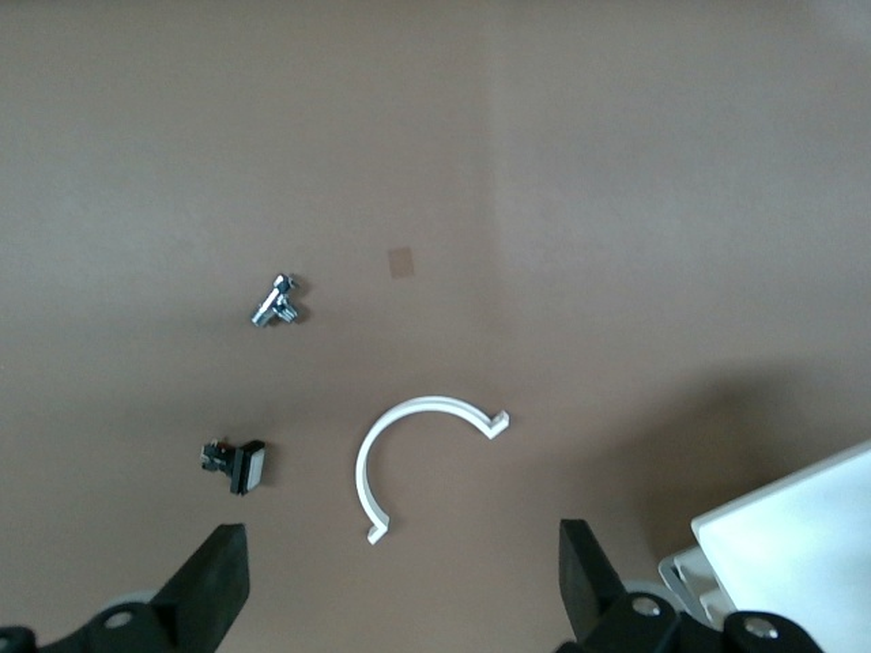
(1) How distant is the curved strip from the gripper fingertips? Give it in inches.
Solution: Roughly 15.0 in.
